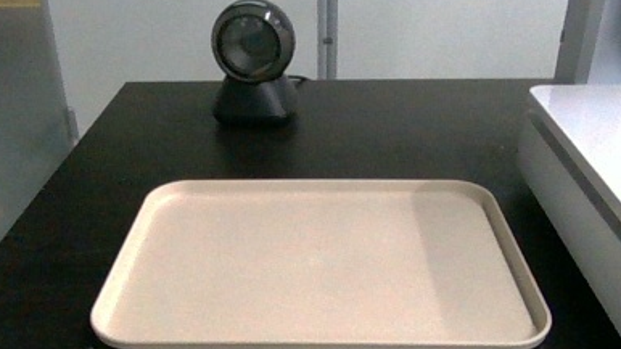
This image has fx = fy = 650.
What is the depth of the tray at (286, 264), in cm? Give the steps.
Actual size ≈ 30.4 cm
Opposite edges: (115, 263), (527, 267)
Apparent size = √((527 − 115)² + (267 − 263)²) = 412 px
Depth = focal length × actual size ÷ apparent size = 650 × 30.4 ÷ 412 = 48.0 cm
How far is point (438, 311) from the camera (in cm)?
44.6
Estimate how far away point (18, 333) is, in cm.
43.7
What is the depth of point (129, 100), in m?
0.82
